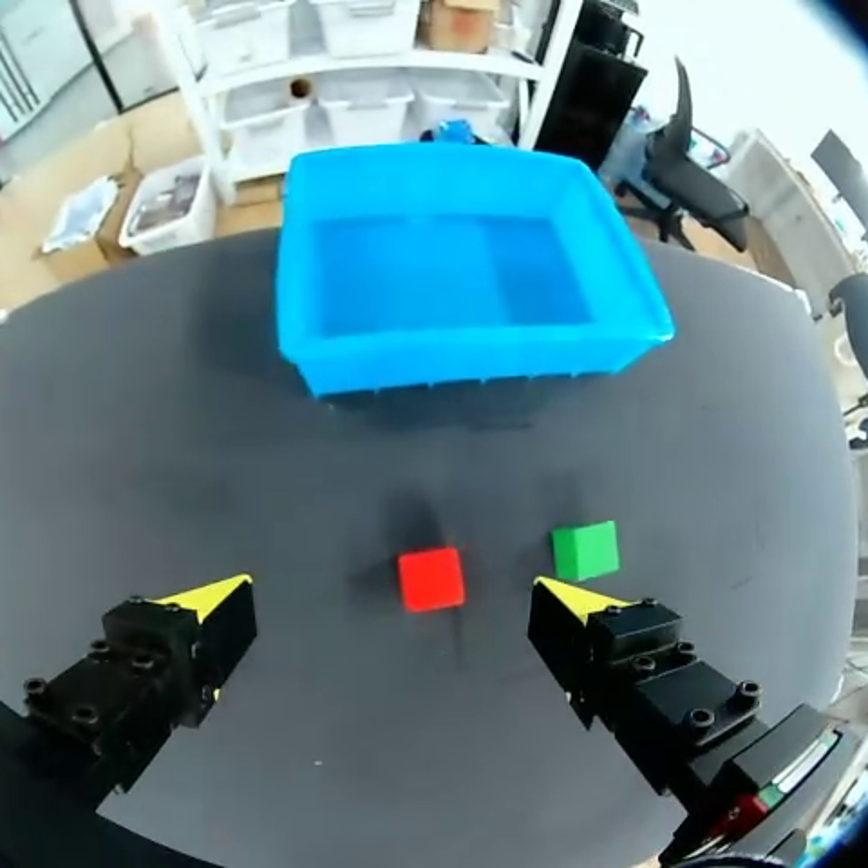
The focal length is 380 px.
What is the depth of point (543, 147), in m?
1.13
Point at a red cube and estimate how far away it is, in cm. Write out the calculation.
Pixel: (431, 579)
Endpoints: (401, 584), (462, 576)
Span in pixels = √((462 - 401)² + (584 - 576)²) = 62 px
Real span ≈ 3.2 cm
Distance from the camera = focal length × real span / span in pixels = 380 × 3.2 / 62 = 19.6 cm
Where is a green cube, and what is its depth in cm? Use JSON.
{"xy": [586, 550], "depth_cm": 19.1}
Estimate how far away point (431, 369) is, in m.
0.21
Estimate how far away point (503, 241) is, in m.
0.27
